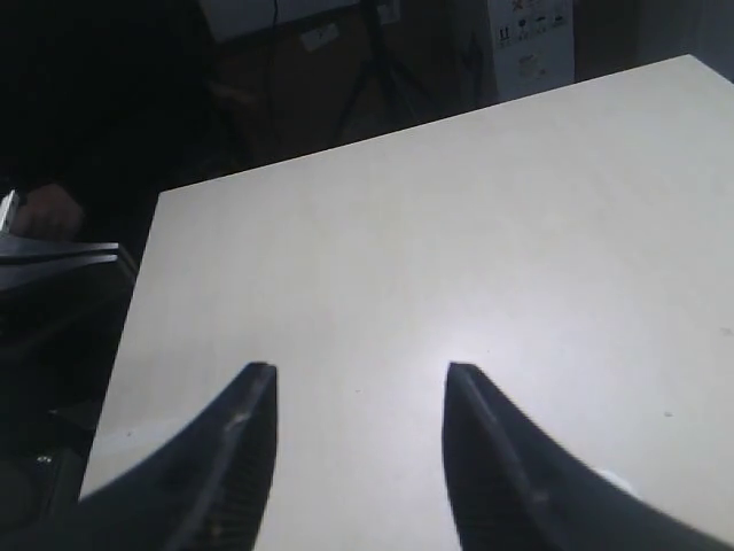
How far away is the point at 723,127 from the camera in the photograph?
1.969 ft

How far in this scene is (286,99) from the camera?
1639 mm

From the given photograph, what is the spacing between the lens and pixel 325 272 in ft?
1.865

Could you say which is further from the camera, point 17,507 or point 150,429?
point 150,429

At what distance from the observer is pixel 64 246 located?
26.7cm

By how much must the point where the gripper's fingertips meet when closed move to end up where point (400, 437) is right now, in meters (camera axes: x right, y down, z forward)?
(0.026, 0.103, 0.292)

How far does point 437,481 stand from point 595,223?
0.290 meters

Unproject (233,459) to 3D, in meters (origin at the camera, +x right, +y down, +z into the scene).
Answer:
(-0.019, 0.031, 0.084)

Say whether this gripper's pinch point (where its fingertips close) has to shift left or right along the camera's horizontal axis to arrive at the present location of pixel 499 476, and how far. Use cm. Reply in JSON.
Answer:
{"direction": "right", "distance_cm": 2.0}

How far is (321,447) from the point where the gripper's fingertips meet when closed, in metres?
0.323

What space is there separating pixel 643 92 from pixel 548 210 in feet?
0.814

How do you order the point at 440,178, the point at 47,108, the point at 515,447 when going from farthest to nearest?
the point at 47,108 > the point at 440,178 > the point at 515,447

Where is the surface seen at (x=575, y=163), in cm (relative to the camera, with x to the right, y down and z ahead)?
(22.5, -9.5, 61.1)

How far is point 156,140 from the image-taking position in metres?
1.030

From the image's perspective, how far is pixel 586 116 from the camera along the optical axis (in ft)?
2.218

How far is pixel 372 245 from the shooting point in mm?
585

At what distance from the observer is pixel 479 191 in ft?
2.009

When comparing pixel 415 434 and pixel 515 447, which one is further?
pixel 415 434

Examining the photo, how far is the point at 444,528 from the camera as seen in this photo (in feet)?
1.174

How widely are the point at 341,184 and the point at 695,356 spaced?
41.4 centimetres

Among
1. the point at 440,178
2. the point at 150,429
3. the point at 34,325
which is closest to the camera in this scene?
the point at 34,325

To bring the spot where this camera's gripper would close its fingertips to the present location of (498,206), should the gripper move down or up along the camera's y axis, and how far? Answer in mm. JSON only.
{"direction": "up", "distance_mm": 79}

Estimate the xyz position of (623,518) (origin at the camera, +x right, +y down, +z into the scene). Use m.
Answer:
(0.030, 0.031, 0.066)

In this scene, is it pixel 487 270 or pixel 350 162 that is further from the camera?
pixel 350 162

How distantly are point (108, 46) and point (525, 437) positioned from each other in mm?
1027

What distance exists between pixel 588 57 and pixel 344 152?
1.137 metres

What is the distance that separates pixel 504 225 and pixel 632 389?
0.208 m
